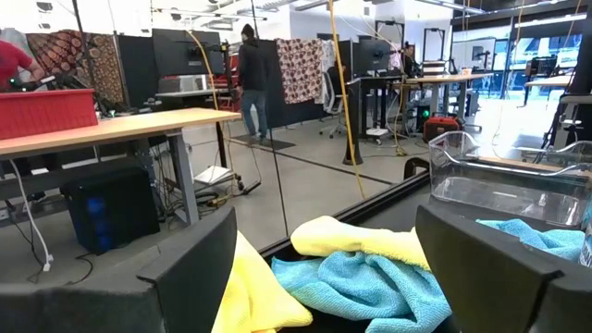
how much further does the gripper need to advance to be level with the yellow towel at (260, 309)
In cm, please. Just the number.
12.5
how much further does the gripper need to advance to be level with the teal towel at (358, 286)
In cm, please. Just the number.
15.1
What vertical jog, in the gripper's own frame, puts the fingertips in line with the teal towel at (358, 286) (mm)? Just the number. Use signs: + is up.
-162
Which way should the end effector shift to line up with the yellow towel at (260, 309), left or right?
left
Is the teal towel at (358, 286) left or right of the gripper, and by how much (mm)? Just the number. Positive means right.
51
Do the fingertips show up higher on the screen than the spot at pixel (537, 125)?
no
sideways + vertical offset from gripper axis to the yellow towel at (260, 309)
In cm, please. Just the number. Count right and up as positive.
[-4.7, -16.7]
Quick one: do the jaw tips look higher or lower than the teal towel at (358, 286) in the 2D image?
higher
